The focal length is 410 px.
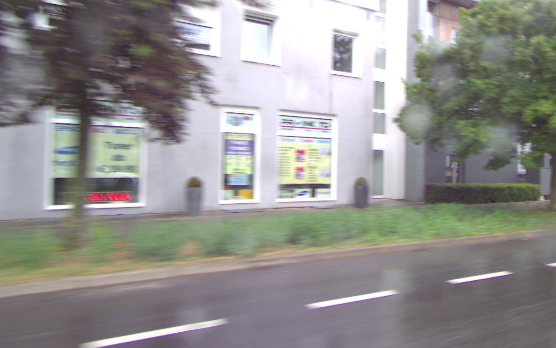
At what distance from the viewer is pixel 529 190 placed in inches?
697

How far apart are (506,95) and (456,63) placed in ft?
11.3

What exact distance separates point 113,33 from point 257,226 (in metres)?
3.24

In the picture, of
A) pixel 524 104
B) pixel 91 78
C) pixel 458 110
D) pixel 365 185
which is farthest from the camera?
pixel 365 185

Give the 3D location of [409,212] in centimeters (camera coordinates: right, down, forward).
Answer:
(268, 76, 825)

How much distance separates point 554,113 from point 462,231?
345cm

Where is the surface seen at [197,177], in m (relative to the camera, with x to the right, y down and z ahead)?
(-2.14, 0.09, 11.40)

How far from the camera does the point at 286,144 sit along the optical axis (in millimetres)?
13715

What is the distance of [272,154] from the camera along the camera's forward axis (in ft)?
43.4

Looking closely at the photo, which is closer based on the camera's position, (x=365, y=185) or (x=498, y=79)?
(x=498, y=79)

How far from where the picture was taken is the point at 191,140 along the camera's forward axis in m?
12.2

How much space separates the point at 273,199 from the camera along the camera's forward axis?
13401mm

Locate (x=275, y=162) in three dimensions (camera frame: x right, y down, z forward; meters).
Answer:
(-0.08, -0.35, 13.35)

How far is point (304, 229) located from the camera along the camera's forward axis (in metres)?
6.96

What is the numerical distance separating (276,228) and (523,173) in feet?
53.3

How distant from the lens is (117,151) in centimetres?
1146

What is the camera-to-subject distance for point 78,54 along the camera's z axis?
17.8 ft

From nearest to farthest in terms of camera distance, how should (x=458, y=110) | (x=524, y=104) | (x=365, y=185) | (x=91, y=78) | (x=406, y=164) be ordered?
(x=91, y=78) < (x=524, y=104) < (x=458, y=110) < (x=365, y=185) < (x=406, y=164)

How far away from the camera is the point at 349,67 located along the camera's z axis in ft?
51.6

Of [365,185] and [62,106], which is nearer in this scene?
[62,106]

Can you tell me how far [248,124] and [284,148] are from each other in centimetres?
146

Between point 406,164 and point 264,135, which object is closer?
point 264,135

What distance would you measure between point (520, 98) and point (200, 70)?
7.16 meters
